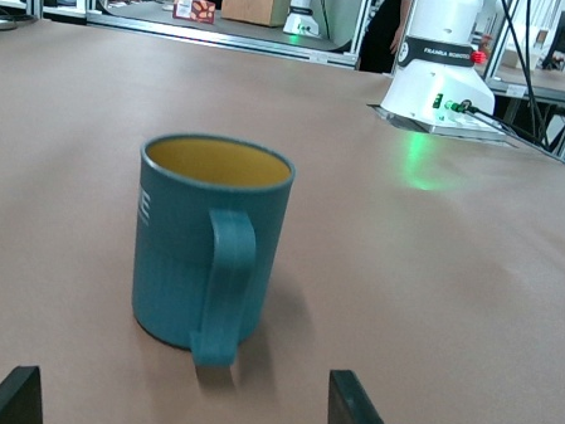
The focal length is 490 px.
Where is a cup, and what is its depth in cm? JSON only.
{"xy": [215, 193], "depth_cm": 21.7}
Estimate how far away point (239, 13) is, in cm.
274.2
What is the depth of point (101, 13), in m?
1.998
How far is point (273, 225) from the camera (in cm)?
24.0
